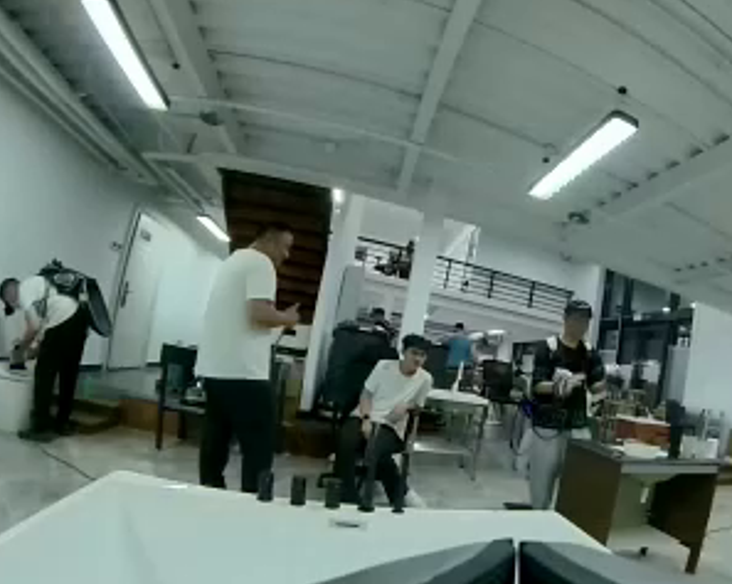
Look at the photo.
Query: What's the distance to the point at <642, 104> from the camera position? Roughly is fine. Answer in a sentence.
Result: The point at <642, 104> lies at roughly 1.9 m from the camera.
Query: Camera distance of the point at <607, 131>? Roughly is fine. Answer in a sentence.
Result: The z-distance from the camera to the point at <607, 131> is 1.9 m.
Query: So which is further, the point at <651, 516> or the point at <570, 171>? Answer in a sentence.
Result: Of the point at <651, 516> and the point at <570, 171>, the one sitting further away is the point at <570, 171>.
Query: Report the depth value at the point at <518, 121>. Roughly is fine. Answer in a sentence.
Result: The camera depth at the point at <518, 121> is 2.6 m.
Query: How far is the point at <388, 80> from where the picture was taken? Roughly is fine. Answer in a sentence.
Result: The point at <388, 80> sits 2.6 m from the camera.
